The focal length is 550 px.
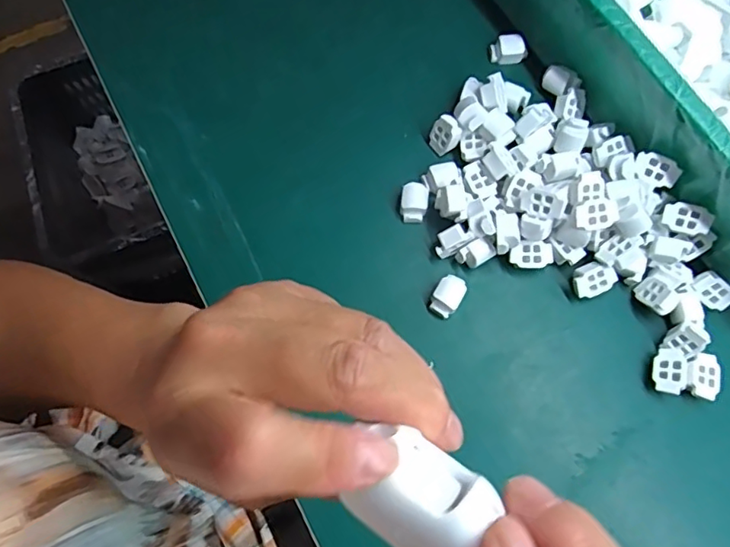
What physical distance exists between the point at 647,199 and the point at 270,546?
0.326 metres

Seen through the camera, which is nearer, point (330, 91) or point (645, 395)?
point (645, 395)

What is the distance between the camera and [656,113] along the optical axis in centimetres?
33.8

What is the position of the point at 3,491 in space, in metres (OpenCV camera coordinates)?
(-0.131, 0.079, 0.199)

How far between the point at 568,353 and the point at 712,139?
149 mm

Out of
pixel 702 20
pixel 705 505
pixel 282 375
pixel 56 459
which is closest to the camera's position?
pixel 282 375

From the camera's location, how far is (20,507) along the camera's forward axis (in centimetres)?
20.0

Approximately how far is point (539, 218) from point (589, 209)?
0.095 feet

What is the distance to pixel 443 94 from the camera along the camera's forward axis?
1.336 feet

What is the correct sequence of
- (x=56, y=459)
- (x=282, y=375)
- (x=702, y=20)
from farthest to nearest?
(x=702, y=20) → (x=56, y=459) → (x=282, y=375)

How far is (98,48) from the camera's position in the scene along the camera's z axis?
0.413 metres

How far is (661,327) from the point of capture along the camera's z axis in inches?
14.07

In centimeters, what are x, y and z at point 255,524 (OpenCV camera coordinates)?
(-7.0, 16.1, 35.4)

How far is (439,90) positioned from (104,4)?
0.271 m

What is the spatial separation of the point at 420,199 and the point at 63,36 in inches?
51.40

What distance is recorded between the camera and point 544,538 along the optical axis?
139mm

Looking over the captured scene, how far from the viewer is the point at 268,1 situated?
43.5 centimetres

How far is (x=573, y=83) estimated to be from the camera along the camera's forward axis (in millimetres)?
393

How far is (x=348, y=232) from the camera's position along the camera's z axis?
1.249 ft

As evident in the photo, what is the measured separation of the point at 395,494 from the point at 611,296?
0.274 meters

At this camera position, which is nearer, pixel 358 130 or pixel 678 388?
pixel 678 388

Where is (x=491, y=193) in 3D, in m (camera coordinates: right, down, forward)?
(0.086, -0.054, 0.373)
